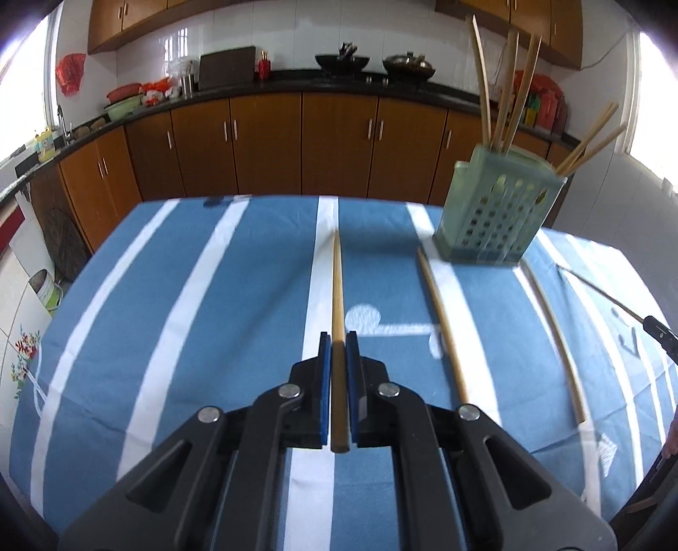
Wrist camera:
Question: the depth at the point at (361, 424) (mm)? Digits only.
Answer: 63

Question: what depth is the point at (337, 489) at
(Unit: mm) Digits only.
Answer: 123

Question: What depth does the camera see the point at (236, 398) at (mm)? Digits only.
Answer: 162

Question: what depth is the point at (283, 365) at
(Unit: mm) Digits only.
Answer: 186

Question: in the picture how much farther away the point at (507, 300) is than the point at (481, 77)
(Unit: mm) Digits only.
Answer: 115

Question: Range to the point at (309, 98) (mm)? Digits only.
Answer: 1043

